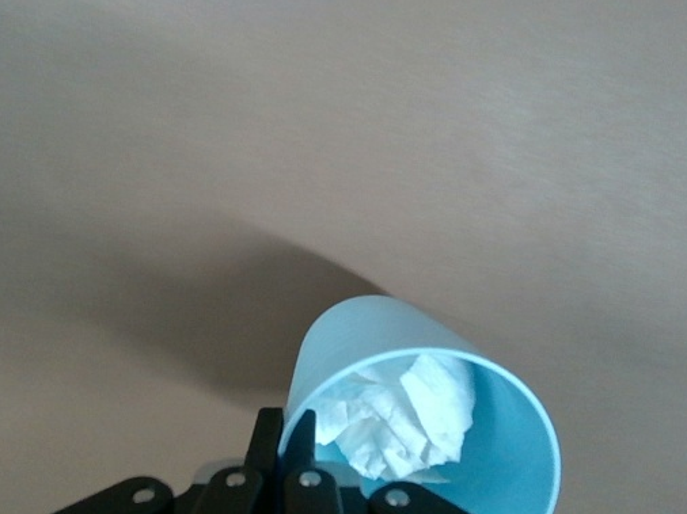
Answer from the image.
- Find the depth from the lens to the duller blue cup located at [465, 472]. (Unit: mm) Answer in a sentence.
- Measured from the camera, the duller blue cup located at [465, 472] is 179 millimeters away.
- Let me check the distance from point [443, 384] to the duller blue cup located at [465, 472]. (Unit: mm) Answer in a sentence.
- As the crow flies, point [443, 384] to the duller blue cup located at [465, 472] is 30 millimeters.
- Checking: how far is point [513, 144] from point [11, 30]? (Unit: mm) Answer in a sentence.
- The distance separating point [513, 144] and point [11, 30] is roughly 185 millimeters.
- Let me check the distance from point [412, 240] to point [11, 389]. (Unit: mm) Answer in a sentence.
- Measured point to point, point [412, 240] and point [11, 389] are 178 millimeters apart.
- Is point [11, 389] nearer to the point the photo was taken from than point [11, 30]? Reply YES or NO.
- NO.
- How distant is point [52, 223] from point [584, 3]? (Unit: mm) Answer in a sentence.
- The straight-line distance between point [584, 3] and point [52, 223] is 212 millimeters.
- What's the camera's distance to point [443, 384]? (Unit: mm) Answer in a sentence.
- The distance between the lens and point [443, 384] is 182 millimeters.
